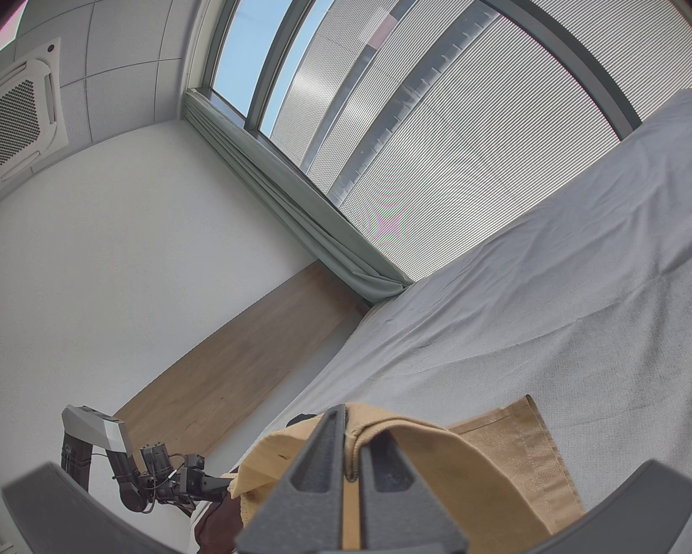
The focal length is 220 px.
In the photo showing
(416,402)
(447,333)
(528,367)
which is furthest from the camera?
(447,333)

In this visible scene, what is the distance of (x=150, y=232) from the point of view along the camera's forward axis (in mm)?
996

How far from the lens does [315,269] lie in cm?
138.0

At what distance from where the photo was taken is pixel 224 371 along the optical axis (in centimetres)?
85.3

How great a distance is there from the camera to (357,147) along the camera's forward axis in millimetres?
1086

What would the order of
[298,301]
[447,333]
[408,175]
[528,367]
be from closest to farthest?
[528,367]
[447,333]
[408,175]
[298,301]

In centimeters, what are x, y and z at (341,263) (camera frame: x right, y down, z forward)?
(-2.5, -8.0, 127.8)

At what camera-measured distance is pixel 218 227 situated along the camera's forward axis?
122.5cm

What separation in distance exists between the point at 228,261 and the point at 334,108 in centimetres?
104.2

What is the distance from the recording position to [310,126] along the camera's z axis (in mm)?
1192

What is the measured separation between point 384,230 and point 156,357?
4.303 feet

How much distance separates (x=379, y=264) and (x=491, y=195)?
67.2cm

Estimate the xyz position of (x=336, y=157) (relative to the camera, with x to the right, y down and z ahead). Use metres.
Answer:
(-0.057, -0.689, 1.184)

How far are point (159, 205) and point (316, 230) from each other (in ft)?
3.37

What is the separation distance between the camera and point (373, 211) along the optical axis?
1192mm

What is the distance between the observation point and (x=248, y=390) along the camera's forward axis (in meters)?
0.85

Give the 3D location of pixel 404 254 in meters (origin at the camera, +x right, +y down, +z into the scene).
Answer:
(0.328, -0.125, 1.198)

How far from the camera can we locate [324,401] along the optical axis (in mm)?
625

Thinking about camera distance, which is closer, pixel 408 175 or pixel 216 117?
pixel 408 175

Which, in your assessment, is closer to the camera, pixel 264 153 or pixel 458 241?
pixel 458 241

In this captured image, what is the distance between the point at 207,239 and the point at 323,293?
30.21 inches

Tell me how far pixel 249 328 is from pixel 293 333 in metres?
0.23
